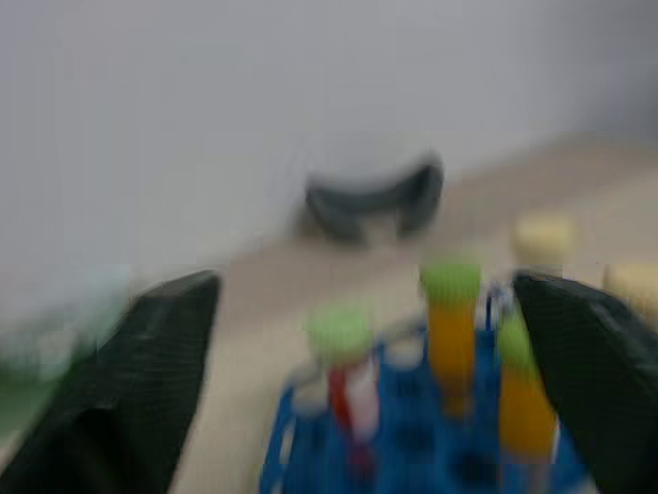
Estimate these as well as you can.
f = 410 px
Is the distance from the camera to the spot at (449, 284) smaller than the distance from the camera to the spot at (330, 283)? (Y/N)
Y
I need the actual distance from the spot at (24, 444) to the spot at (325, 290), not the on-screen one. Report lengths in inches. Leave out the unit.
16.5
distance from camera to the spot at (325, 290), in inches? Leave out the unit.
18.5
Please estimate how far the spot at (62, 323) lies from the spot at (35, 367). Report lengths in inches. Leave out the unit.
2.0
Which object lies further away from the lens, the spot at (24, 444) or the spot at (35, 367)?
spot at (35, 367)
